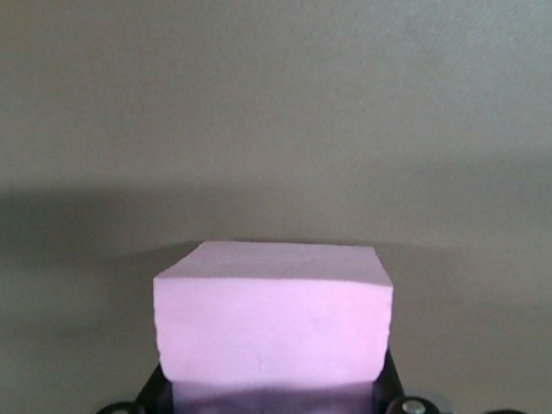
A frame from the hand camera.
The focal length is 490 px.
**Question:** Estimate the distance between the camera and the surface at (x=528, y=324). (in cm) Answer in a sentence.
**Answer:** Looking through the camera, the surface at (x=528, y=324) is about 20.1 centimeters away.

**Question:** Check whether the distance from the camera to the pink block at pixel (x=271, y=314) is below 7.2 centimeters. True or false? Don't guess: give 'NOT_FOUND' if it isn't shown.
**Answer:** false

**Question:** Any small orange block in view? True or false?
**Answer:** false

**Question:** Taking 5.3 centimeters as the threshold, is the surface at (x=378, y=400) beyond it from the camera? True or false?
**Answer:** true

